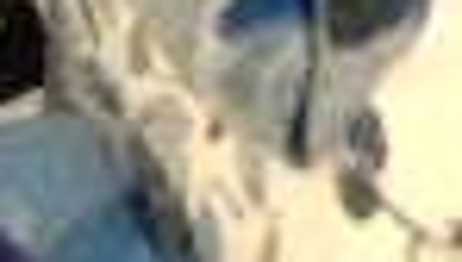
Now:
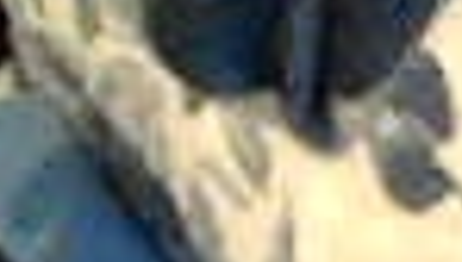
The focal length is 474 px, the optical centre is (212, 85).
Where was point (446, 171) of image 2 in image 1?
[380, 191]
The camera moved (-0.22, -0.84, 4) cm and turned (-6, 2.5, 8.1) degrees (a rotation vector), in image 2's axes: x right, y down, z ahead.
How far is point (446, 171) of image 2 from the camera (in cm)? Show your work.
Match in image 1: (380, 191)
Lens distortion: too large to triangulate
Estimated depth ≈ 9.3 cm
